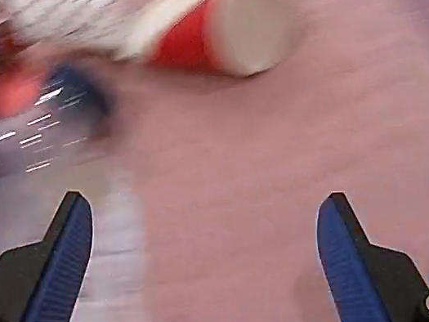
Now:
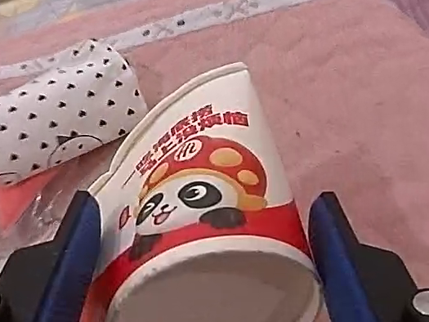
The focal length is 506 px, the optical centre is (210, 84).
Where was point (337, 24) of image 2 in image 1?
out of view
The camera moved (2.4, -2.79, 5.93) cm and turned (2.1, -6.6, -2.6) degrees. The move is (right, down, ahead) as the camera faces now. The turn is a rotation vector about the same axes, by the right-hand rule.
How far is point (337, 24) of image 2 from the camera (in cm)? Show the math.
Same point in image 1: out of view, so can't triangulate
Estimated depth ≈ 26.0 cm
